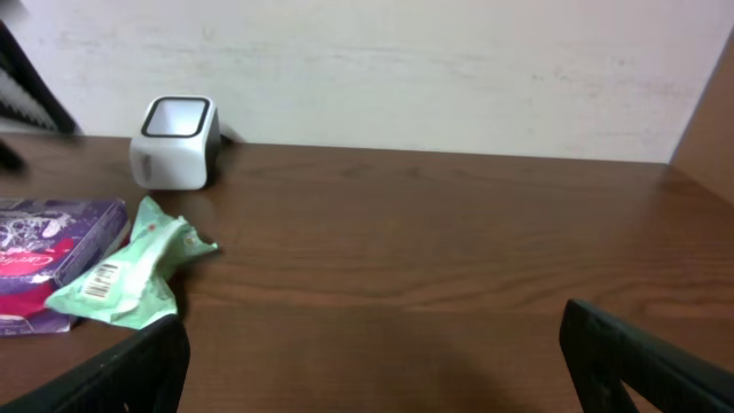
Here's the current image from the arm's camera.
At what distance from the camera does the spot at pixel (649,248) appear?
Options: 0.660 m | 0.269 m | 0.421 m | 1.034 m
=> 0.421 m
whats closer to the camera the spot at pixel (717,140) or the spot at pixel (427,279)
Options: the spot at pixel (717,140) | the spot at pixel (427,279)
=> the spot at pixel (427,279)
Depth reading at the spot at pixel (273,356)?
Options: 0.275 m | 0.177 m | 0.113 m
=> 0.275 m
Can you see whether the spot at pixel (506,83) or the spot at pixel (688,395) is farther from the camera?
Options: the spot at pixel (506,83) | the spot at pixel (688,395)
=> the spot at pixel (506,83)
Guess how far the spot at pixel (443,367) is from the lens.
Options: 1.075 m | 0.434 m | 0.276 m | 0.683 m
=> 0.276 m
